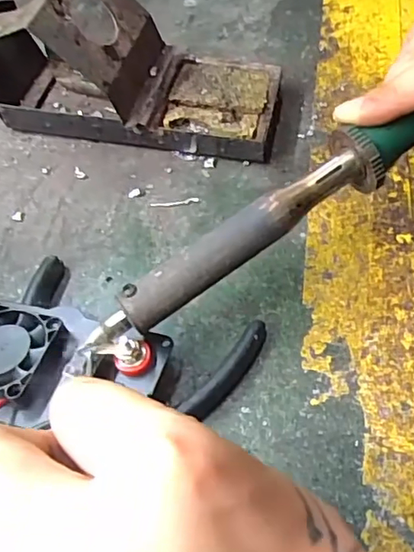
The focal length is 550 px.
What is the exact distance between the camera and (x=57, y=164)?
33.7 centimetres

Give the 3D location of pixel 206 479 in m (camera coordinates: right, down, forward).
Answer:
(0.000, 0.044, 0.117)

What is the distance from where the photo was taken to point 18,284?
0.953ft

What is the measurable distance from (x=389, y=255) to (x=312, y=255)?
0.041m

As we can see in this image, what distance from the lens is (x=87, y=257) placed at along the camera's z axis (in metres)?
0.296

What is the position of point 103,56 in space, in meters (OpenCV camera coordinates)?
(-0.055, -0.117, 0.304)

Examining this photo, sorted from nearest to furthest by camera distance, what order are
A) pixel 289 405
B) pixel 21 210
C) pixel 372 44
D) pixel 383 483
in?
pixel 383 483, pixel 289 405, pixel 21 210, pixel 372 44

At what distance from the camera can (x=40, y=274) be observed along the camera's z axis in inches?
11.05

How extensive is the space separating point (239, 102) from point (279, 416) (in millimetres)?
193

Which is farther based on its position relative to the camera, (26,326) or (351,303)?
(351,303)

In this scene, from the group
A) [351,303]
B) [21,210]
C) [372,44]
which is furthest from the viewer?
[372,44]

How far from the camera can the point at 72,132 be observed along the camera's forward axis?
0.343 metres

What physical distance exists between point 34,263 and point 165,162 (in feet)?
0.315

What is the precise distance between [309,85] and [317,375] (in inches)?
8.35

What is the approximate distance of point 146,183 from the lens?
324mm

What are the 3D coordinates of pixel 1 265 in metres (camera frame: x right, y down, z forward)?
(-0.107, -0.005, 0.299)

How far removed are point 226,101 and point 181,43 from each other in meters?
0.101

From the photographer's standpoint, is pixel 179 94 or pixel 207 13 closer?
pixel 179 94

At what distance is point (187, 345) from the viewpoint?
0.263m

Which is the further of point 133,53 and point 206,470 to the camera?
point 133,53

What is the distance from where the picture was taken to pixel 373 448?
0.747ft

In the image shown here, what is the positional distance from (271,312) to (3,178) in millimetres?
179

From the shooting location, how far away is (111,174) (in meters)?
0.329
